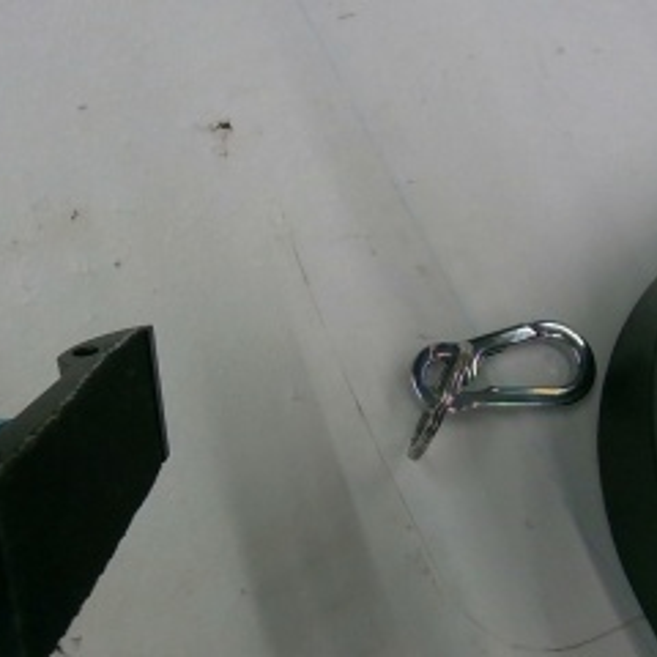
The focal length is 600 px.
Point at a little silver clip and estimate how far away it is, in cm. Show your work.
Position in the image: (461, 357)
Opposite edges: (422, 402), (587, 343)
Size in the image = √((587 - 422)² + (402 - 343)²) = 175 px
Actual size ≈ 4.6 cm
Depth = focal length · actual size / size in the image = 600 · 4.6 / 175 = 15.8 cm
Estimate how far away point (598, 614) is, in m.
0.14
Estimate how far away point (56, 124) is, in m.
0.18
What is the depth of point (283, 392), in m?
0.15
